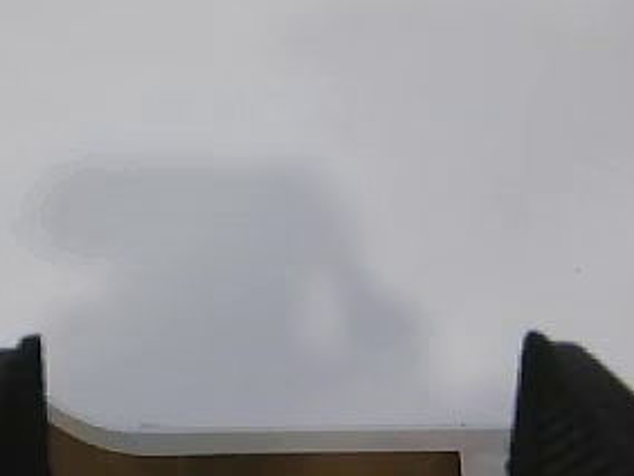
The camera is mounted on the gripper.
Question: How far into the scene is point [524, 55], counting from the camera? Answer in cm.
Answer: The camera is 41.9 centimetres from point [524, 55].

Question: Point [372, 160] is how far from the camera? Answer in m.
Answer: Estimated at 0.388 metres.

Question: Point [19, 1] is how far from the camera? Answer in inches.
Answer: Roughly 16.5 inches from the viewpoint.

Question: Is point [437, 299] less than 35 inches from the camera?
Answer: yes

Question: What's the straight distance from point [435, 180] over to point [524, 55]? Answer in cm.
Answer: Looks like 7.1 centimetres.

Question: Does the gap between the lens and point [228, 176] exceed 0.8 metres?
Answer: no

